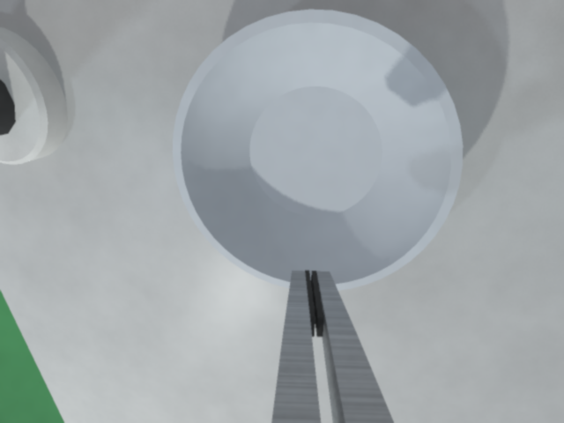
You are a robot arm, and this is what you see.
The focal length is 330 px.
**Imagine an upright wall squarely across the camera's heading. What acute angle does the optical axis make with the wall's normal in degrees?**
63°

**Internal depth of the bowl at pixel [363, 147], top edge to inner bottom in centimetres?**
3.8 cm

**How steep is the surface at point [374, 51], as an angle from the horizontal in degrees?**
59°

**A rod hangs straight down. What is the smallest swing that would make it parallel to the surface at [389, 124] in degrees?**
45°

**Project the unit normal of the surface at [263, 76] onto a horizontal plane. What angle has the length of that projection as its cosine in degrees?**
42°

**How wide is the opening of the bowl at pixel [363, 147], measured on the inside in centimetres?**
13.9 cm

